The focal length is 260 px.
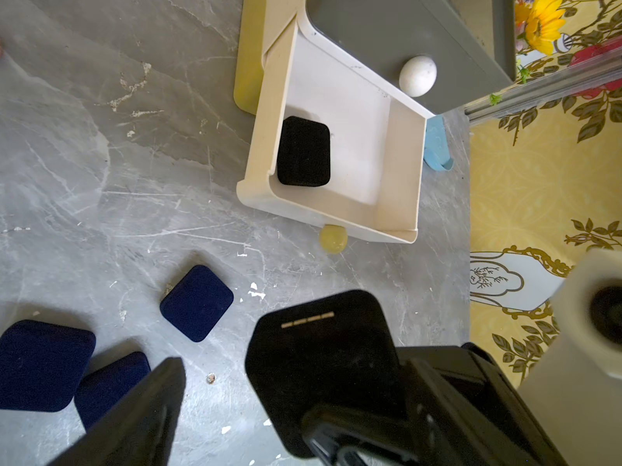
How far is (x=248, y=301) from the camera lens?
313 millimetres

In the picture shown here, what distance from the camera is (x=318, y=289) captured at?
38.3 centimetres

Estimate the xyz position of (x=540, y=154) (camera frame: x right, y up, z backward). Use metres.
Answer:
(0.545, 0.177, -0.671)

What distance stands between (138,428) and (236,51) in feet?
1.195

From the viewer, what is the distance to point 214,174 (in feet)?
0.957

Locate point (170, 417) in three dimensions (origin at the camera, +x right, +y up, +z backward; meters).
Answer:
(-0.046, -0.056, -0.083)

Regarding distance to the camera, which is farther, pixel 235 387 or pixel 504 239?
pixel 504 239

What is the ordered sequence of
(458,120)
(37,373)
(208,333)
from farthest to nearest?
(458,120)
(208,333)
(37,373)

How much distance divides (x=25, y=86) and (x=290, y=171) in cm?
23.3

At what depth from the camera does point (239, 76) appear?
29.6cm

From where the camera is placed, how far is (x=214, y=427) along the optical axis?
282mm

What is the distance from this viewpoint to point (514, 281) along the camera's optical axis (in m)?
0.680

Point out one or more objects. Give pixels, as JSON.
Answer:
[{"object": "black box", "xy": [317, 355]}]

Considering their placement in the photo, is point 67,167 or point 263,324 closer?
point 263,324

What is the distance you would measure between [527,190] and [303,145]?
68.2 cm

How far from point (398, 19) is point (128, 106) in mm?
252

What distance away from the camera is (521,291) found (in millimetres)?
669

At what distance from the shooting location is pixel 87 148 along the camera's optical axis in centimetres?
21.8
